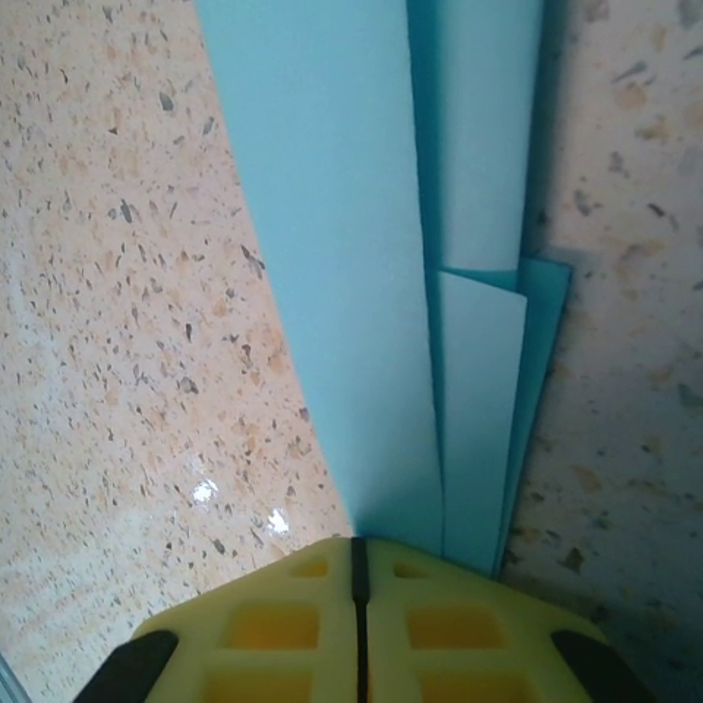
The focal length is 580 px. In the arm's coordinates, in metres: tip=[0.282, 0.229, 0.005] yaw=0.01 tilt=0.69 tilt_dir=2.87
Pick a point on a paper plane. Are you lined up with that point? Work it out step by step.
Paper plane: pixel (339, 293)
Going straight down, the gripper lands at: (372, 563)
Gap right in the image ≈ -0.003 m
Gap up in the image ≈ 0.046 m
Image right, in the arm's axes = (cos(yaw), sin(yaw)) = (cos(0.01), sin(0.01)) = (1.000, 0.010)
Image up, in the arm's axes = (-sin(yaw), cos(yaw)) = (-0.010, 1.000)
Move = gap right * image right + gap up * image up = -0.003 * (1.000, 0.010) + 0.046 * (-0.010, 1.000) = (-0.003, 0.046) m
Goal = tip + move = (0.282, 0.229) + (-0.003, 0.046) = (0.279, 0.275) m
Length of the move = sqrt((-0.003)^2 + 0.046^2) = 0.046 m
Lined up (within 0.02 m)? 0.046 >= 0.02, so no
